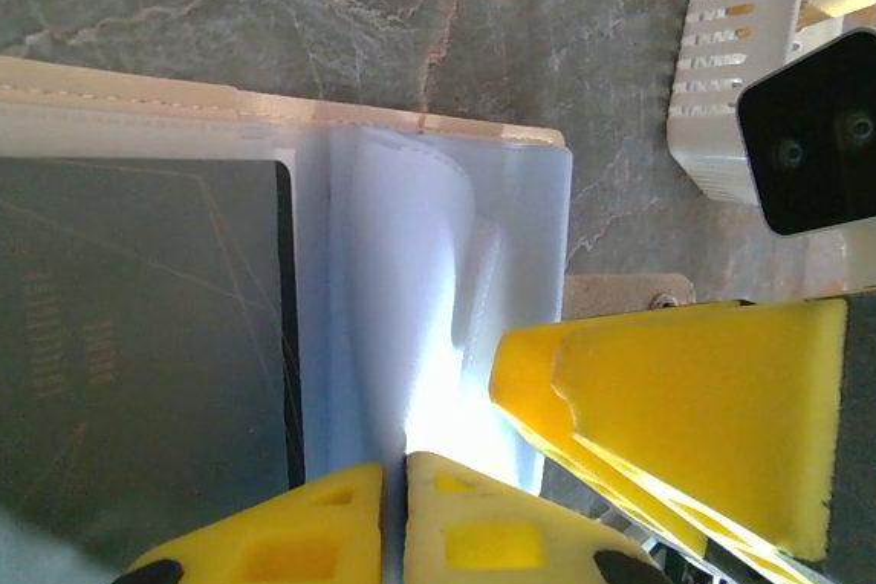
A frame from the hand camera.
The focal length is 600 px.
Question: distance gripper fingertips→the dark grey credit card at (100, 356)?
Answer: 4.9 cm.

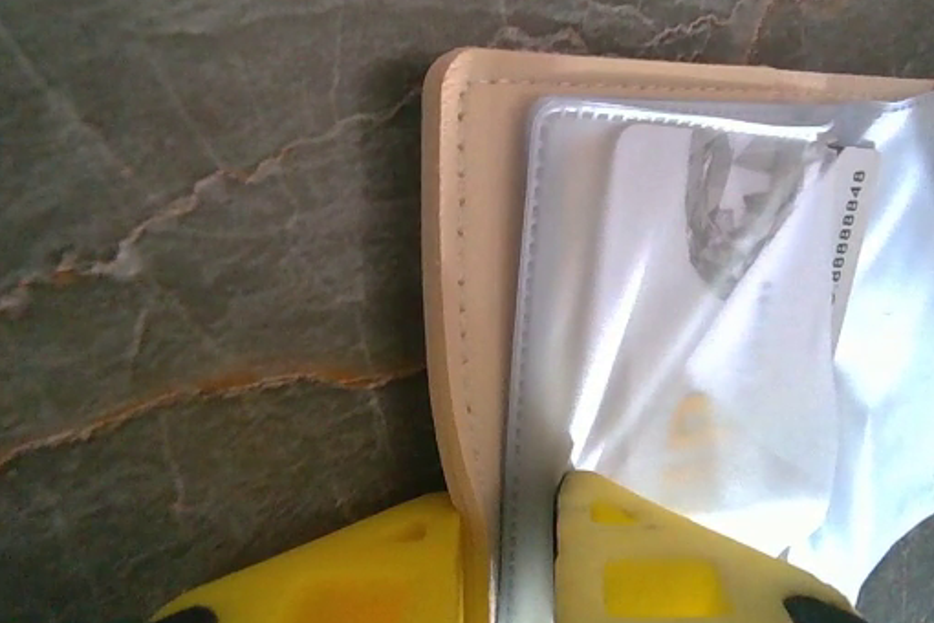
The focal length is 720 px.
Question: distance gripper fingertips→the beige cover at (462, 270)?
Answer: 3.5 cm.

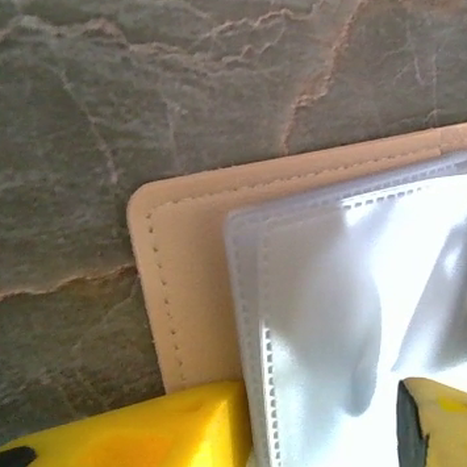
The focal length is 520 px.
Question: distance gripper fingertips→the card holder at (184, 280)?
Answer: 3.3 cm.

